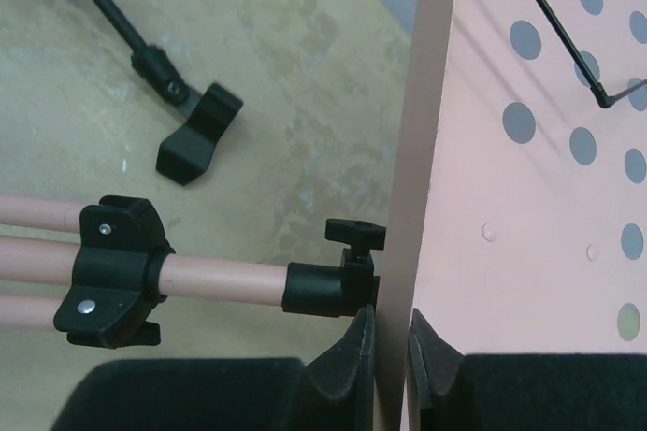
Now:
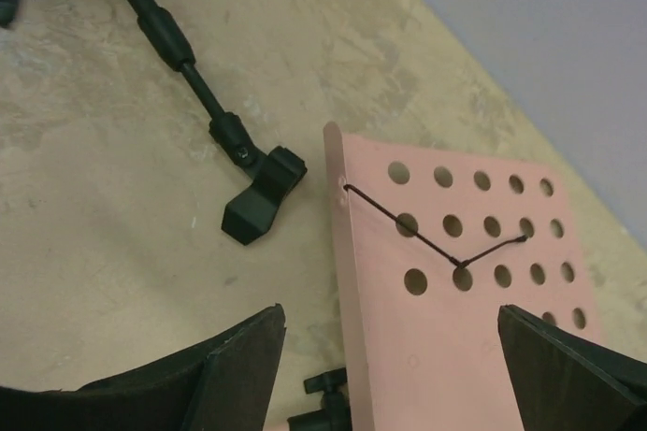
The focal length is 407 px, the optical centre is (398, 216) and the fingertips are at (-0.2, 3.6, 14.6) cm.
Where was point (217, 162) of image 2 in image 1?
[140, 101]
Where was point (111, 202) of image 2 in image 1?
[18, 144]
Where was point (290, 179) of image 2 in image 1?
[229, 115]
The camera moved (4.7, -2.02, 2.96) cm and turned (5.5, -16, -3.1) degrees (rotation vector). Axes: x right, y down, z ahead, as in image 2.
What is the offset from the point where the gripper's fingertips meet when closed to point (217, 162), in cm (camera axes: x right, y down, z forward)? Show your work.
Match in image 1: (140, 101)
Lens distortion: small
Without the rotation = (140, 101) rotated by (-5.5, 16, 3.1) degrees = (286, 144)
Shift in x = 286 - 217 = 69 px
Pixels from centre = 286 - 398 = -112 px
Depth = (focal length * move right - pixels from centre * move ahead) / shift = (407 * 4.7 - (-112) * 2.96) / 69 = (1912.9 - (-331.52)) / 69 = 2244.42 / 69 = 32.5 cm
Right of the camera = (x - centre x) * depth / focal length = (217 - 398) * 32.5 / 407 = -14.5 cm
Down from the camera = (y - centre y) * depth / focal length = (162 - 216) * 32.5 / 407 = -4.3 cm
Offset = (right, down, depth) - fingertips = (-14.5, -4.3, 32.5) - (-0.2, 3.6, 14.6) = (-14.3, -7.9, 17.9) cm
Would the fingertips close on that exact spot? no
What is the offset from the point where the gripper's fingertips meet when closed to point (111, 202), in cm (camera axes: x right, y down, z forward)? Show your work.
Match in image 1: (18, 144)
Lens distortion: small
Without the rotation = (18, 144) rotated by (-5.5, 16, 3.1) degrees = (196, 179)
Shift in x = 196 - 111 = 85 px
Pixels from centre = 196 - 398 = -202 px
Depth = (focal length * move right - pixels from centre * move ahead) / shift = (407 * 4.7 - (-202) * 2.96) / 85 = (1912.9 - (-597.92)) / 85 = 2510.82 / 85 = 29.5 cm
Right of the camera: about -21.0 cm
Down from the camera: about -1.0 cm
Offset = (right, down, depth) - fingertips = (-21.0, -1.0, 29.5) - (-0.2, 3.6, 14.6) = (-20.8, -4.6, 14.9) cm
Would the fingertips close on that exact spot? no
